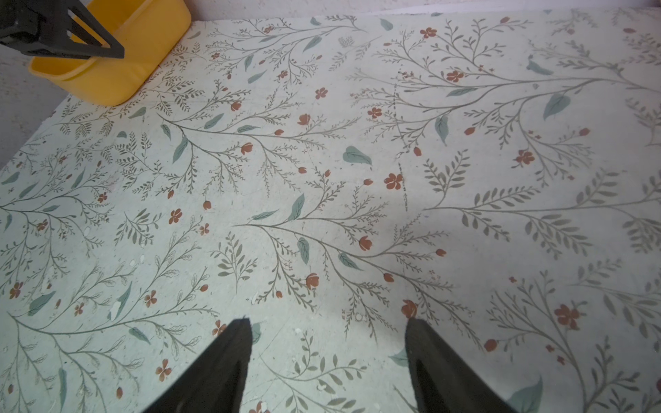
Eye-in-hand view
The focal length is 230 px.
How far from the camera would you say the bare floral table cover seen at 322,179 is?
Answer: Somewhere near 9.2 in.
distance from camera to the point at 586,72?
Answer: The point at 586,72 sits about 8.4 in away.
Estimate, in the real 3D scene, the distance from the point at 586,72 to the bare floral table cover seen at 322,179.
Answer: Roughly 10.4 in in a straight line.
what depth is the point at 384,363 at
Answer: It's 6.4 in away.
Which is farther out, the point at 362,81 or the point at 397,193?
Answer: The point at 362,81 is further.
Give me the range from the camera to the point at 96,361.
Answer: About 8.3 in from the camera.
